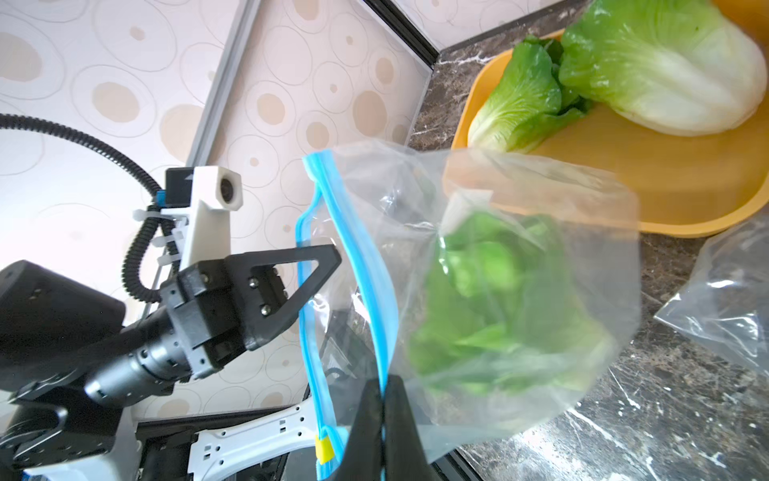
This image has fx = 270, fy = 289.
Operator: Left or right: which way must the jaws travel to line up with the shallow orange plastic tray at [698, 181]?
Robot: right
Operator: if the hand moves 550mm straight ahead, does it still fall short of the shallow orange plastic tray
(Y/N)
Robot: N
Operator: Per the end effector's camera, does it need to go up or down to point at the shallow orange plastic tray?
Robot: up
